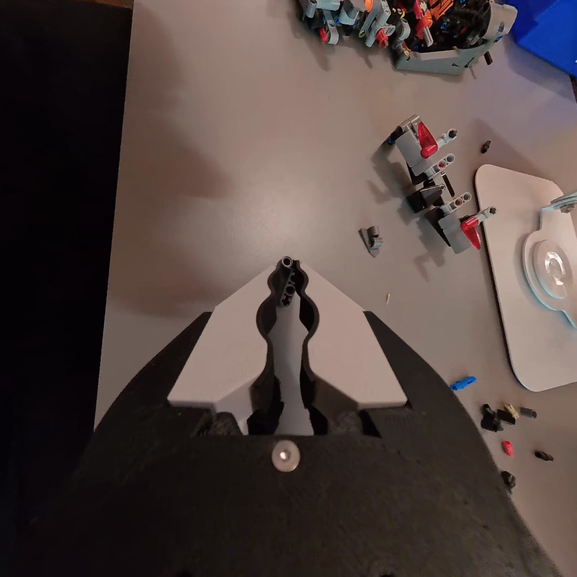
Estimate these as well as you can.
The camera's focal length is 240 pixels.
i need the depth for the large part-built model at pixel column 421, row 28
I need it in centimetres. The depth is 21.8 cm.
Give me the depth of the spot at column 380, row 408. I need it in centimetres. Estimated at 6.3 cm.
The dark grey holed beam at pixel column 288, row 287 or the blue pin at pixel column 463, row 382, farther from camera? That's the blue pin.
What is the depth value of the spot at column 380, row 439? I need it in centimetres. Depth: 5.6 cm.
Estimate how far from the lens the spot at column 536, row 300 is. I need it in centimetres. The spot at column 536, row 300 sits about 24.3 cm away.
What distance separates the spot at column 0, row 67 from the camera? I need it in centimetres. 12.5 cm.
